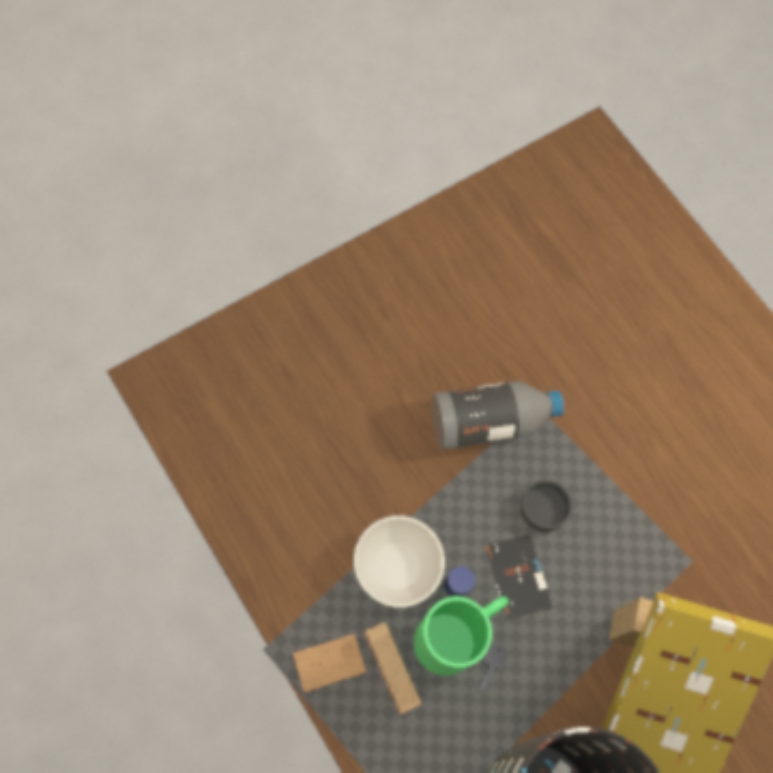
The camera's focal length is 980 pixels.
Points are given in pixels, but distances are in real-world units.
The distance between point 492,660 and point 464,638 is 3.7 centimetres.
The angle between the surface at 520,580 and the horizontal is 0 deg.
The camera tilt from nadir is 21 deg.
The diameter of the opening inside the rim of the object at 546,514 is 5.1 centimetres.
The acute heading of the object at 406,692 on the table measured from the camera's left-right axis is 65 deg.
